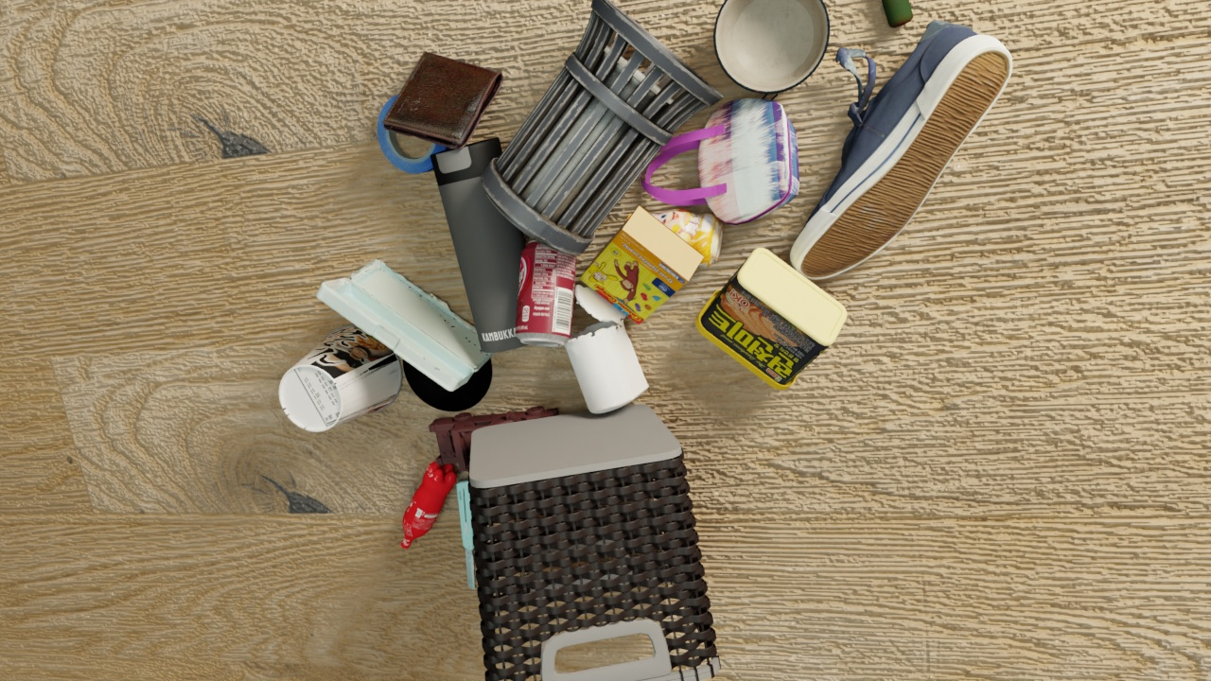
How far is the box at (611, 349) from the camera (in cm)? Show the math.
Opposite edges: (579, 284), (620, 408)
Physical size ≈ 15.5 cm
Size in pixels = √((620 - 579)² + (408 - 284)²) = 131 px
Focal length ≈ 870 px
Depth = focal length · physical size / size in pixels = 870 · 15.5 / 131 = 102.9 cm
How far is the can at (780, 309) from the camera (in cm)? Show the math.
Opposite edges: (724, 284), (819, 355)
Physical size ≈ 12.9 cm
Size in pixels = √((819 - 724)² + (355 - 284)²) = 119 px
Depth = focal length · physical size / size in pixels = 870 · 12.9 / 119 = 94.3 cm
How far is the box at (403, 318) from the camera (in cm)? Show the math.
Opposite edges: (325, 281), (467, 382)
Physical size ≈ 21.0 cm
Size in pixels = √((467 - 325)² + (382 - 281)²) = 174 px
Depth = focal length · physical size / size in pixels = 870 · 21.0 / 174 = 105.0 cm
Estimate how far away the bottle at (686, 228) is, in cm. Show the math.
Opposite edges: (660, 211), (712, 263)
Physical size ≈ 8.4 cm
Size in pixels = √((712 - 660)² + (263 - 211)²) = 74 px
Depth = focal length · physical size / size in pixels = 870 · 8.4 / 74 = 98.8 cm
